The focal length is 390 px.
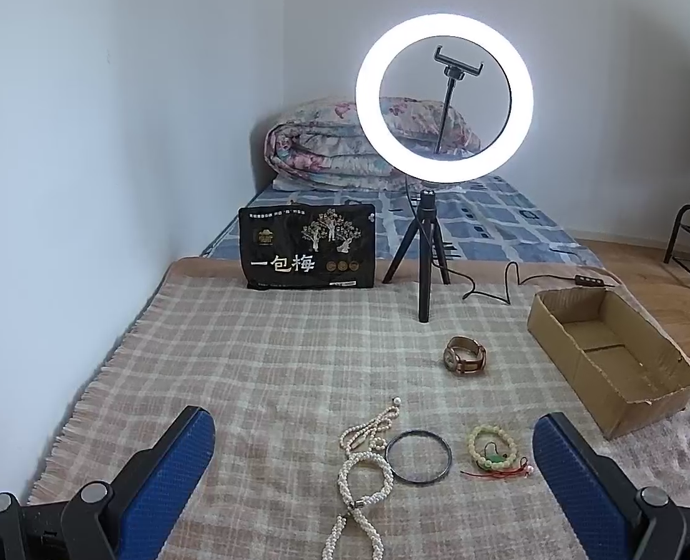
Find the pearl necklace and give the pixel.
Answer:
[359, 509]

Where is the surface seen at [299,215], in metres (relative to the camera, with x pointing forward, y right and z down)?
(0.643, -0.077, -0.110)

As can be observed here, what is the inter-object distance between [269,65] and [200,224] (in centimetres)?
84.9

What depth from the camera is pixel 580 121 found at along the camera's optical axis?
5.077 ft

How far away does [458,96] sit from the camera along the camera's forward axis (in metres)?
1.585

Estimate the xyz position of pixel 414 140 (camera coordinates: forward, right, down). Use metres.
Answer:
(1.224, 0.229, -0.475)

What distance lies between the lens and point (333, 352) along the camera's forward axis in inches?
20.48

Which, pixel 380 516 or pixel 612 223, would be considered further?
pixel 612 223

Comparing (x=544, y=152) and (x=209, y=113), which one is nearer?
(x=209, y=113)

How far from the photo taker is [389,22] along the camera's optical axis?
144.3cm

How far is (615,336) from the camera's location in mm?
521

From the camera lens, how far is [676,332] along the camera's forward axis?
1050mm

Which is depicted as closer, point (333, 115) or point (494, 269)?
point (494, 269)

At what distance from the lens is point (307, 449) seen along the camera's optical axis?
0.376 metres

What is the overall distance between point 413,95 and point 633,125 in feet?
3.959

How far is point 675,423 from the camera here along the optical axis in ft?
1.143

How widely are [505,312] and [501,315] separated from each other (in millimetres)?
15

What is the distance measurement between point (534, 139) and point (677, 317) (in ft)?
3.520
